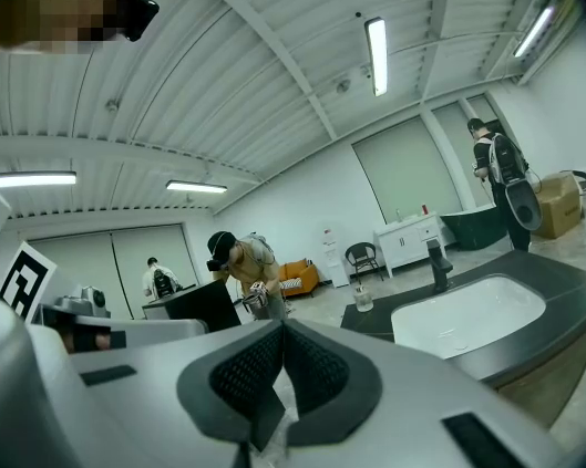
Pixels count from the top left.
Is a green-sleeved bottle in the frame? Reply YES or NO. NO.
